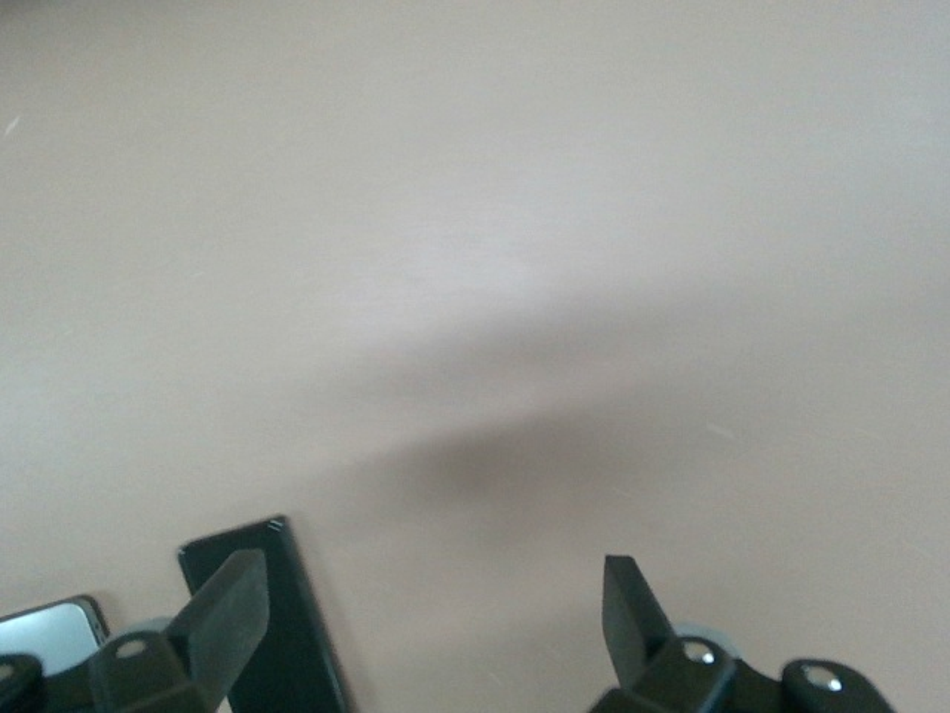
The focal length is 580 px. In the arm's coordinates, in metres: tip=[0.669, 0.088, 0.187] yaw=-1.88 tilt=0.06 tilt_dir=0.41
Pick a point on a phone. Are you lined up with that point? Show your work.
Phone: pixel (61, 632)
Spot straight below the gripper: (471, 435)
Error right in the picture ≈ -0.263 m
Error up in the picture ≈ -0.123 m
Picture right, in the arm's axes = (cos(yaw), sin(yaw)) = (cos(-1.88), sin(-1.88)) = (-0.304, -0.953)
Picture up, in the arm's axes = (-sin(yaw), cos(yaw)) = (0.953, -0.304)
Move = error right × picture right + error up × picture up = -0.263 × (-0.304, -0.953) + (-0.123) × (0.953, -0.304) = (-0.037, 0.288) m
New position = tip + move = (0.669, 0.088) + (-0.037, 0.288) = (0.632, 0.376) m
Distance to move = √((-0.037)² + 0.288²) = 0.290 m
Lined up (within 0.02 m)? 0.290 ≥ 0.02, so no
